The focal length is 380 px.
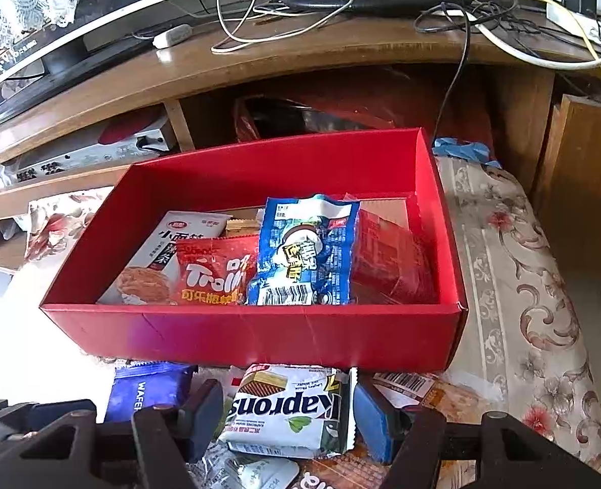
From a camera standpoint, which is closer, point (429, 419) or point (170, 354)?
point (429, 419)

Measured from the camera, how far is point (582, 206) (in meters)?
0.327

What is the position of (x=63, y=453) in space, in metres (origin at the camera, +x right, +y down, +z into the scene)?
(-0.054, 0.045, 0.063)

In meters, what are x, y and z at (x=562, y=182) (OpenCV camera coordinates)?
(0.270, -0.074, 0.320)

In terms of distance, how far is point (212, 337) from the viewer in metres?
0.217

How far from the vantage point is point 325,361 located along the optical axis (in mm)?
220

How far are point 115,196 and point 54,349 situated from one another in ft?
0.505

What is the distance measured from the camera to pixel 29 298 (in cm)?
34.1

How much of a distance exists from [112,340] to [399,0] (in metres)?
0.448

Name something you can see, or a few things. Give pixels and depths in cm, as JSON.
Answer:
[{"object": "floral cloth", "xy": [526, 273], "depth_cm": 25.6}, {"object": "wooden desk", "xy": [332, 61], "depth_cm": 31.9}]

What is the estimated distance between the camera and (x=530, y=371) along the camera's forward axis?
0.675 ft

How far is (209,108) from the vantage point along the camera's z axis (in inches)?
16.74

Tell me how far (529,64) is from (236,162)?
0.979ft

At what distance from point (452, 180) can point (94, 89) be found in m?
0.454

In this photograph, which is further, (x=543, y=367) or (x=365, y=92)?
(x=365, y=92)

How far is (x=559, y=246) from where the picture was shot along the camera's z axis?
0.370m

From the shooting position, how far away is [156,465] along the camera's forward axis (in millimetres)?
60
